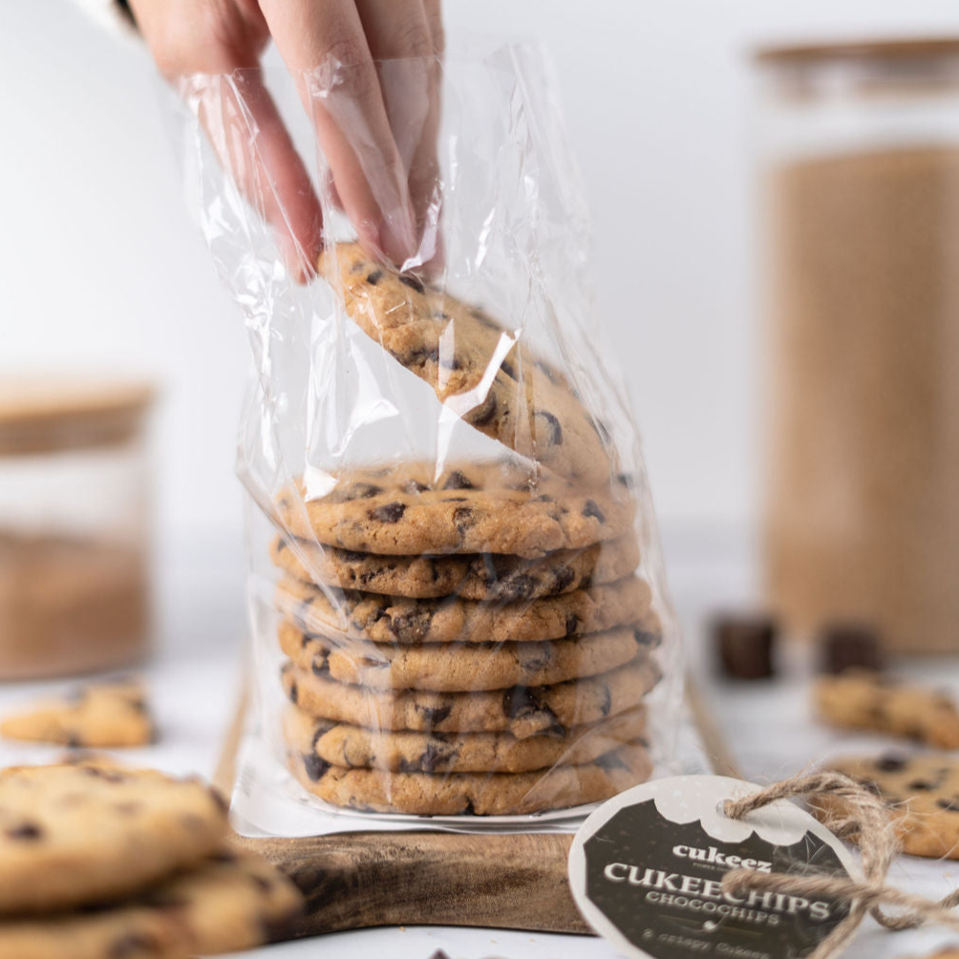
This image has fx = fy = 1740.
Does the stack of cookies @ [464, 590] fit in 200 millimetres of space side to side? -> Yes
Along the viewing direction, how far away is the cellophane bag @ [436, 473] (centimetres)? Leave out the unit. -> 39.4
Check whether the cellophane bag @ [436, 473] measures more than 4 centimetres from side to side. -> Yes
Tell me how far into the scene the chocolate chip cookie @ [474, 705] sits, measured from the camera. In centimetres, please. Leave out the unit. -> 38.5
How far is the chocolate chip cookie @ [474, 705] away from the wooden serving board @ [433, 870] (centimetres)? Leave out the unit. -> 3.7
